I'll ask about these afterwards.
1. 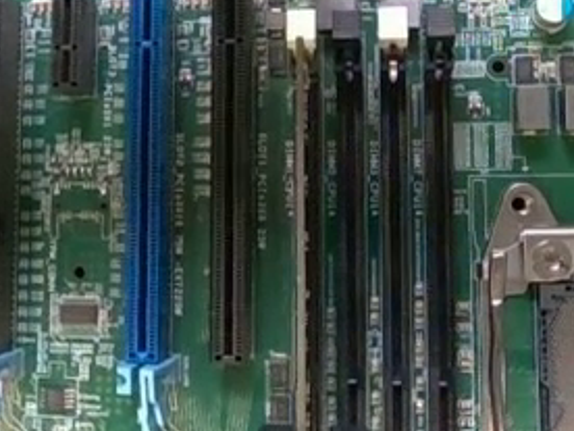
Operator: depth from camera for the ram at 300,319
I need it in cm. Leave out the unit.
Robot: 19.5
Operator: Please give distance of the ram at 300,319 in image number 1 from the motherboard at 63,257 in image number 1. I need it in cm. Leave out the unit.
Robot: 6.2
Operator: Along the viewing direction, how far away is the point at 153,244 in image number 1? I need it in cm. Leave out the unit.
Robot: 19.7
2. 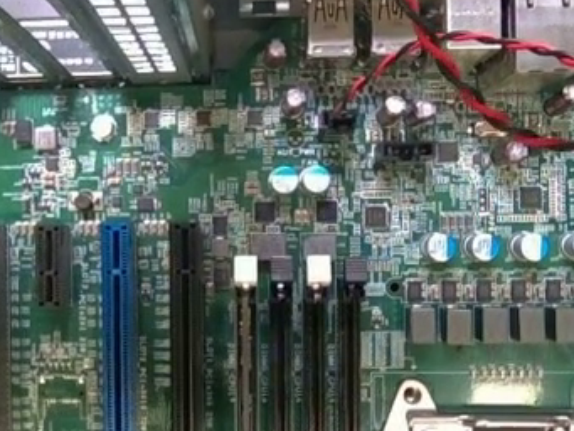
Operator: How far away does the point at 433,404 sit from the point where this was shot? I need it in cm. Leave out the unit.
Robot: 20.5
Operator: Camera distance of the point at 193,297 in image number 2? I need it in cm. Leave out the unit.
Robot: 19.5
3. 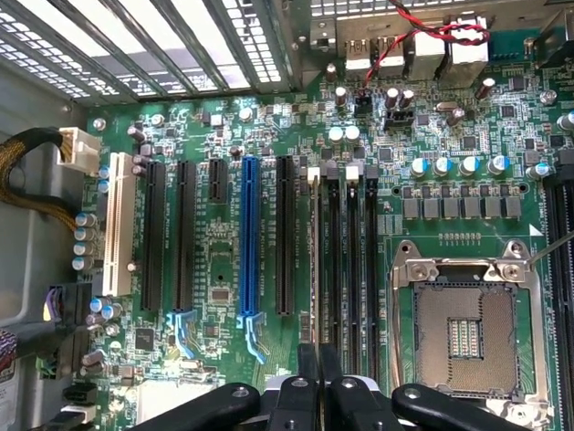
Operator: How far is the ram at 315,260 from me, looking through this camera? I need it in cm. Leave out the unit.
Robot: 20.3
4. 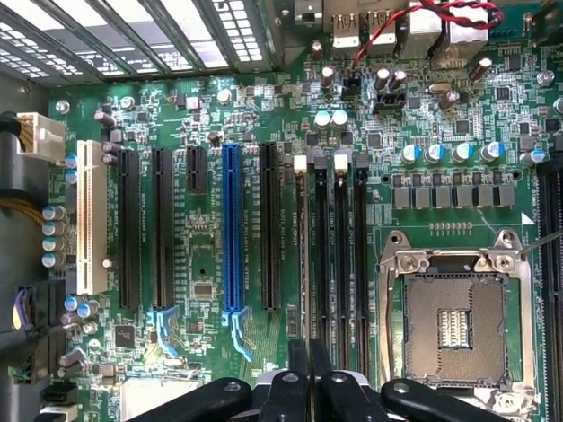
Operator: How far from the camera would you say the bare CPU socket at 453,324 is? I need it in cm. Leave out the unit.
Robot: 18.4
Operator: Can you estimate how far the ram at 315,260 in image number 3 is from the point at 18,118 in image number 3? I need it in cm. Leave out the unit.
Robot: 18.5
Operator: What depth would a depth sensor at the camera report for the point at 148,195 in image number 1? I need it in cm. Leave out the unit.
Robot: 19.7
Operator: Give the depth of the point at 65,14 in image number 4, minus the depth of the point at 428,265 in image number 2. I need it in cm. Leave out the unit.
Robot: -6.2
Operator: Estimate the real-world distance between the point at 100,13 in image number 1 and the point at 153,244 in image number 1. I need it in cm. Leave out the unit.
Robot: 6.2
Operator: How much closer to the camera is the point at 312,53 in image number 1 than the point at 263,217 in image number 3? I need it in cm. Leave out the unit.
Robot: 3.0
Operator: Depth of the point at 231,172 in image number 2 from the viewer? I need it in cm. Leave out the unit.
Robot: 20.5
